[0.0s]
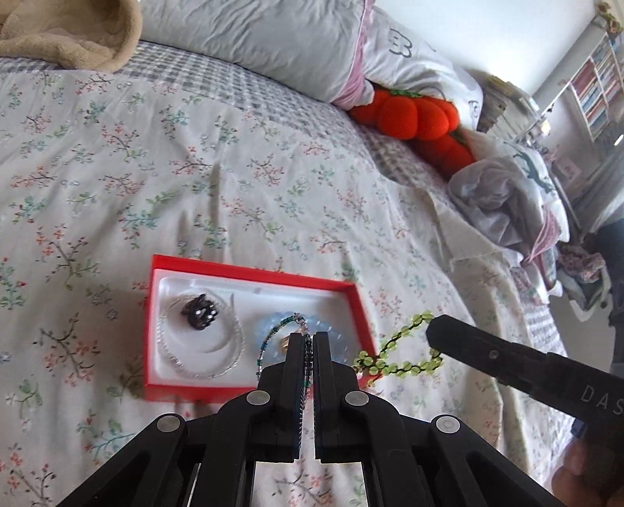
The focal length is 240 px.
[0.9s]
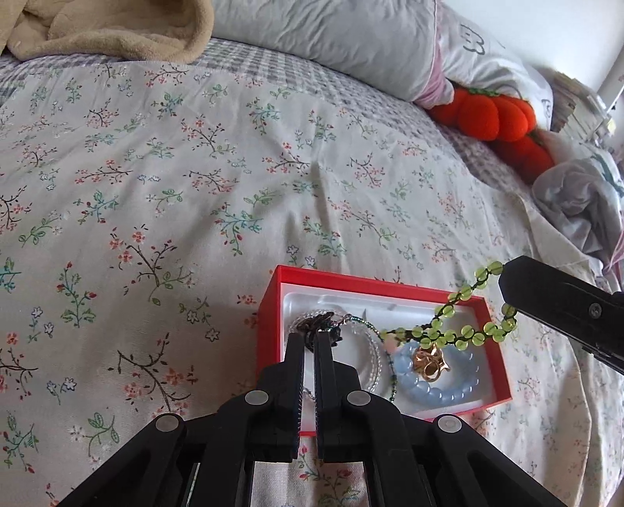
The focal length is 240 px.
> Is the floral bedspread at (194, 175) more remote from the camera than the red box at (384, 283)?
yes
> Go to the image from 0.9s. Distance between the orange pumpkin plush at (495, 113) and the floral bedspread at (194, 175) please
75.6 centimetres
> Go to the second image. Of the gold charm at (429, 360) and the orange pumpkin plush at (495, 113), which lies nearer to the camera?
the gold charm
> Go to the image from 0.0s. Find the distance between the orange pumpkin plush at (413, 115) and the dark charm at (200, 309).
77.2 centimetres
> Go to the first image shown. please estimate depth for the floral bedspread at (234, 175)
37.7 centimetres
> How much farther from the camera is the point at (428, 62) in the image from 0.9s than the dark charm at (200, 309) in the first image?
32.0 centimetres
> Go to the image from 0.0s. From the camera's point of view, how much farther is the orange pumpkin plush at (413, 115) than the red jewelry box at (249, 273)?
47.8 centimetres
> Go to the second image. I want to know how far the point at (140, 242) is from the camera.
19.5 centimetres
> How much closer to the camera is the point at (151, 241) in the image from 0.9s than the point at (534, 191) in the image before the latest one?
36.2 centimetres
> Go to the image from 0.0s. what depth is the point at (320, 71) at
57.5 centimetres
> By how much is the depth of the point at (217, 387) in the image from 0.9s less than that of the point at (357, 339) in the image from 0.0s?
8.3 centimetres
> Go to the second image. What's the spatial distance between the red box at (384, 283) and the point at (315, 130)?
26.7 centimetres
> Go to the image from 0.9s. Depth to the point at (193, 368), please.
16.2 centimetres
